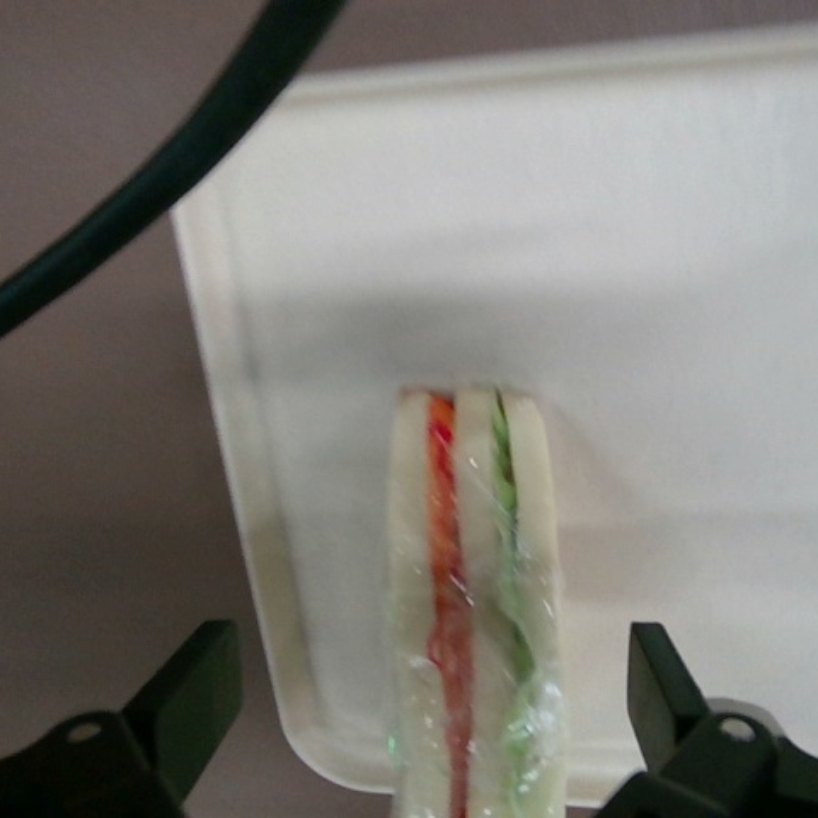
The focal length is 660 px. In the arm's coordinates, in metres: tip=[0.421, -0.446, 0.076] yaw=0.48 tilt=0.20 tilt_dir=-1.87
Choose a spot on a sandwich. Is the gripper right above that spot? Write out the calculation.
Sandwich: pixel (474, 566)
Spot straight below the gripper: (452, 590)
Offset right in the picture ≈ 0.005 m
Offset up in the picture ≈ 0.006 m
Picture right, in the arm's axes = (cos(yaw), sin(yaw)) = (cos(0.48), sin(0.48)) = (0.887, 0.462)
Picture up, in the arm's axes = (-sin(yaw), cos(yaw)) = (-0.462, 0.887)
Move = offset right × picture right + offset up × picture up = 0.005 × (0.887, 0.462) + 0.006 × (-0.462, 0.887) = (0.002, 0.008) m
Target = tip + move = (0.421, -0.446) + (0.002, 0.008) = (0.423, -0.438) m
Distance to move = √(0.002² + 0.008²) = 0.008 m
Lined up (within 0.02 m)? 0.008 < 0.02, so yes
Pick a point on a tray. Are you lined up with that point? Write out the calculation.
Tray: pixel (740, 247)
Spot straight below the gripper: (452, 590)
Offset right in the picture ≈ 0.078 m
Offset up in the picture ≈ 0.088 m
Picture right, in the arm's axes = (cos(yaw), sin(yaw)) = (cos(0.48), sin(0.48)) = (0.887, 0.462)
Picture up, in the arm's axes = (-sin(yaw), cos(yaw)) = (-0.462, 0.887)
Move = offset right × picture right + offset up × picture up = 0.078 × (0.887, 0.462) + 0.088 × (-0.462, 0.887) = (0.029, 0.114) m
Target = tip + move = (0.421, -0.446) + (0.029, 0.114) = (0.450, -0.332) m
Distance to move = √(0.029² + 0.114²) = 0.118 m
Lined up (within 0.02 m)? 0.118 ≥ 0.02, so no
